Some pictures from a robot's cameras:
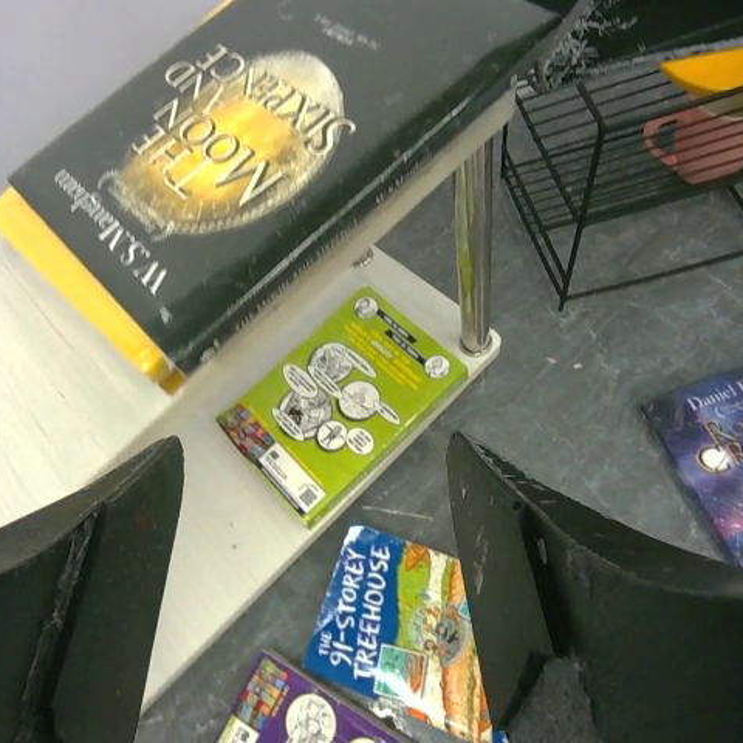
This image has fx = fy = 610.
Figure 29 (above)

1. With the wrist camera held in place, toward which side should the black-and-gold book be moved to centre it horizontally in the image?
Right.
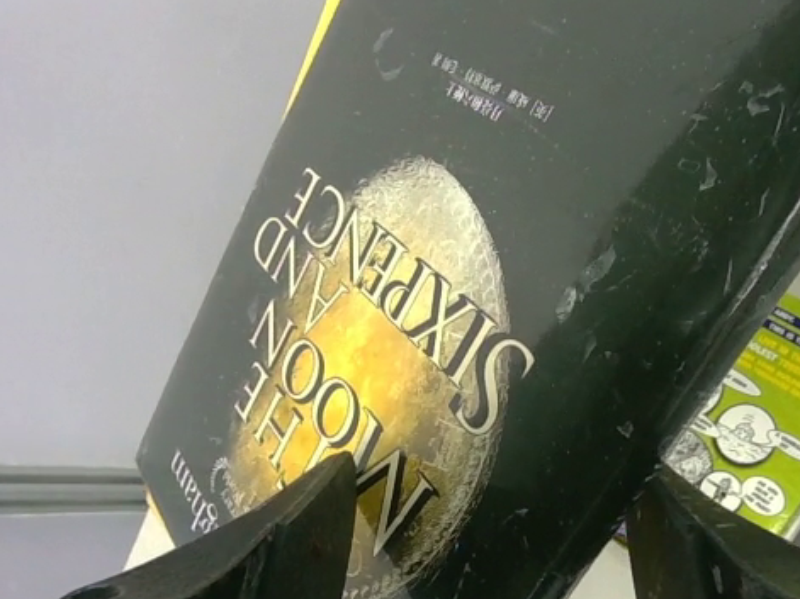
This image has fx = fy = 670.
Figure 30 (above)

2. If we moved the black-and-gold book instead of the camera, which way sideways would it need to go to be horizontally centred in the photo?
Left.
